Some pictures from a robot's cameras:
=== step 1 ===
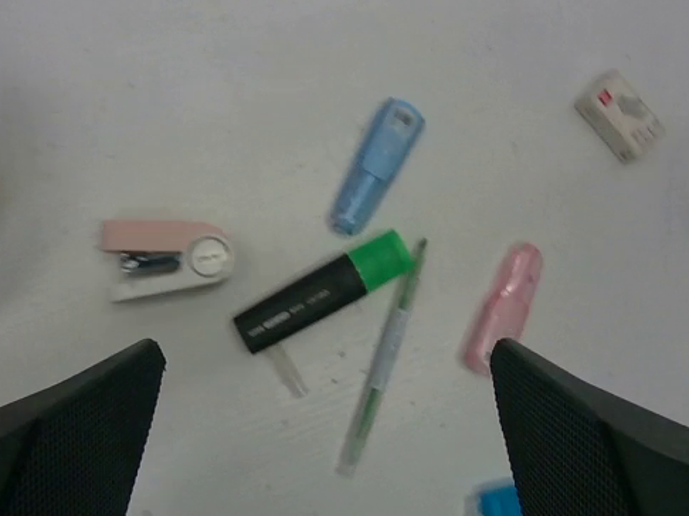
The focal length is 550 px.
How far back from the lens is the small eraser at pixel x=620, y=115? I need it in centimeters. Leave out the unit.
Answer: 35.6
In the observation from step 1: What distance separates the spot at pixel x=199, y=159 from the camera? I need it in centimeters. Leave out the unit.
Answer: 30.9
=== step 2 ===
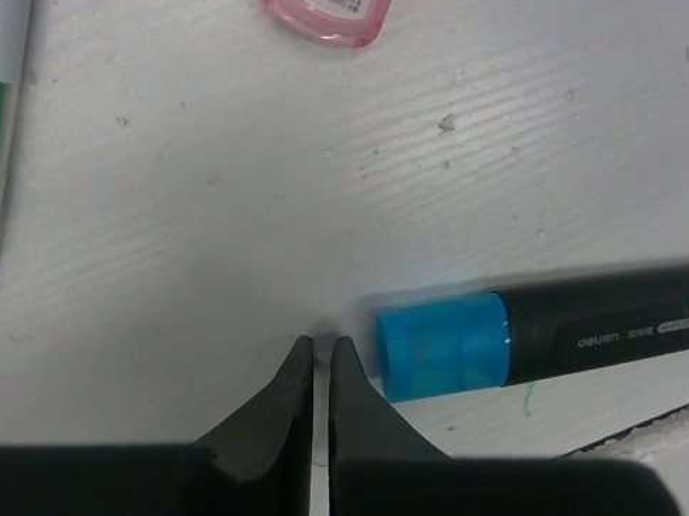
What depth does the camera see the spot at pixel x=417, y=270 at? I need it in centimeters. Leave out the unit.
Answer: 14.6
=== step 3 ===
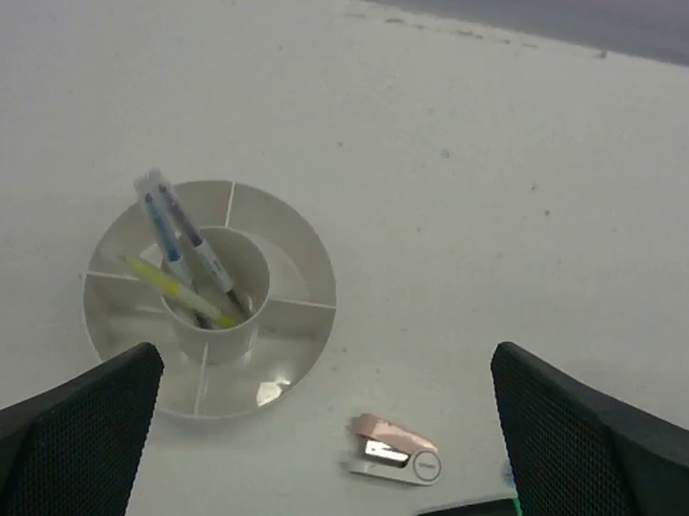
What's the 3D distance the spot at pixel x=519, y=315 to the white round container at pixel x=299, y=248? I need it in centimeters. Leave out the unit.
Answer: 21.4
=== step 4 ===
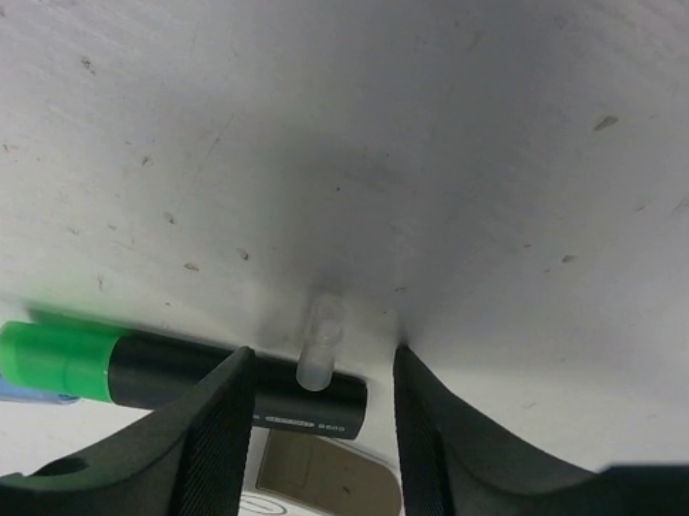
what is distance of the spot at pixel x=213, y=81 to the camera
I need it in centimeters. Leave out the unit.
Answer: 9.3
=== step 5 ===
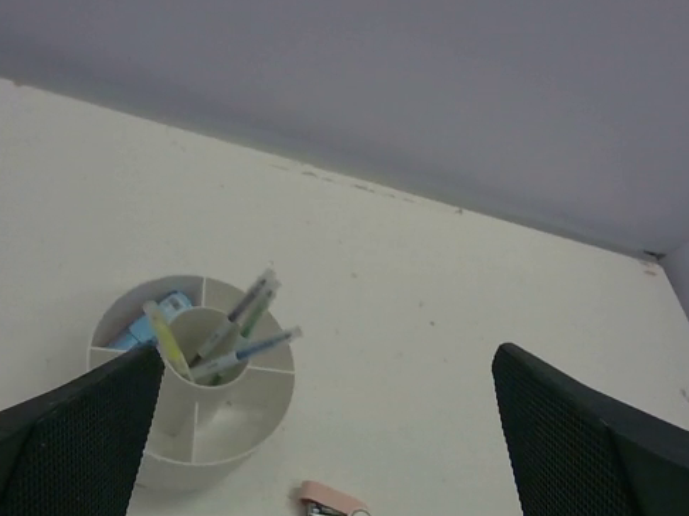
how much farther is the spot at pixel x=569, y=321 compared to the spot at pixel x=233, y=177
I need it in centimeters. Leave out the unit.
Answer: 12.5
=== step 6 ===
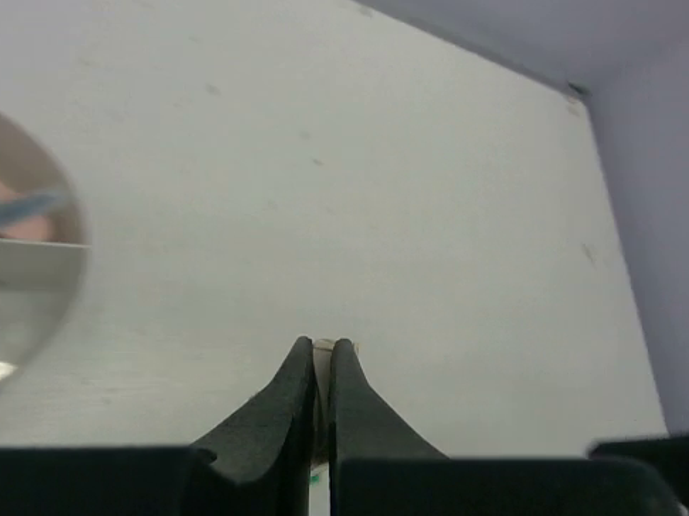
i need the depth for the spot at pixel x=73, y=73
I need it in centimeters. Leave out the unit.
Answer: 39.6
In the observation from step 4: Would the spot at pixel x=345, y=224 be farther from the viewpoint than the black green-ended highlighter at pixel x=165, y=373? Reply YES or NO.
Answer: NO
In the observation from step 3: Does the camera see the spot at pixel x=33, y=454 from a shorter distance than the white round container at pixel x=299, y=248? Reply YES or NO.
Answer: YES
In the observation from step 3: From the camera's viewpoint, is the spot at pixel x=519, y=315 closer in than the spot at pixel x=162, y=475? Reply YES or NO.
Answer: NO
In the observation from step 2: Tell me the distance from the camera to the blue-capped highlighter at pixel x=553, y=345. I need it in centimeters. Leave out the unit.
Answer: 14.0
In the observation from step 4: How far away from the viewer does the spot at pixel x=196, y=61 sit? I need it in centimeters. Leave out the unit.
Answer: 9.0
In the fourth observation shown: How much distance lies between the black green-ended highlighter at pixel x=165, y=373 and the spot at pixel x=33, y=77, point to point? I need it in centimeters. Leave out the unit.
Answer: 8.3
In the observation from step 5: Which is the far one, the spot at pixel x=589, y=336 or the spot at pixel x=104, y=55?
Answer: spot at pixel x=589, y=336
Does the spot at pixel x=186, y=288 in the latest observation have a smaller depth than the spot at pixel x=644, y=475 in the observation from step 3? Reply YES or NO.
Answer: NO
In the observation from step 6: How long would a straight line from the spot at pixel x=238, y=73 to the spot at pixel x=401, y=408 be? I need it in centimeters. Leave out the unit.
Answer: 32.2
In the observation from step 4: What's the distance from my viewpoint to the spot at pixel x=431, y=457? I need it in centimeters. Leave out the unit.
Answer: 9.1
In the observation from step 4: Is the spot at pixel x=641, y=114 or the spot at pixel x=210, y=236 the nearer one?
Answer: spot at pixel x=641, y=114
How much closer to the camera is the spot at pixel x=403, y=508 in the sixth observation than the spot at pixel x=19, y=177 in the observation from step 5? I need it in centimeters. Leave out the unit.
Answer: 48.3
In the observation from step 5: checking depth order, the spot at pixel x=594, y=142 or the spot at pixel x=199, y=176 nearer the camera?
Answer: spot at pixel x=199, y=176
